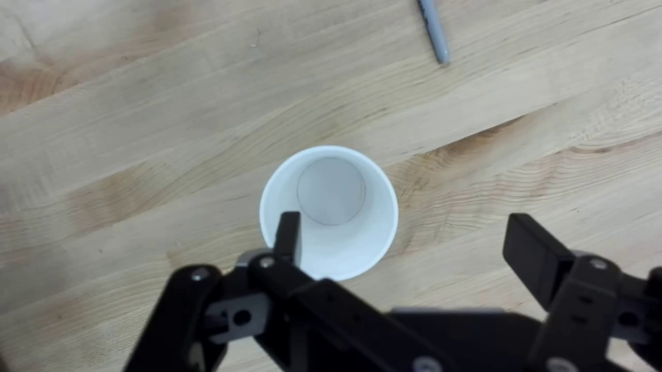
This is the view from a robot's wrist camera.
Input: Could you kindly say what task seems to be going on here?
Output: The gripper seems to be reaching toward a white cup, perhaps to pick it up.
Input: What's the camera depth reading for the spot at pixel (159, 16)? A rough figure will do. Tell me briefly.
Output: Around 33 cm.
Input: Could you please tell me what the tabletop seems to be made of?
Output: The tabletop seems to be made of wood.
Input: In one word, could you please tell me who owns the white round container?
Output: Unknown
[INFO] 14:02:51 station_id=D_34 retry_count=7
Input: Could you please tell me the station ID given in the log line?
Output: The station ID is D_34.
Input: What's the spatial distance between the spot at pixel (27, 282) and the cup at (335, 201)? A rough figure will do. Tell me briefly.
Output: Approximately 31 cm.
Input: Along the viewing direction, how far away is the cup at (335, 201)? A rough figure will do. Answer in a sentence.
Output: Its depth is about 34 cm.
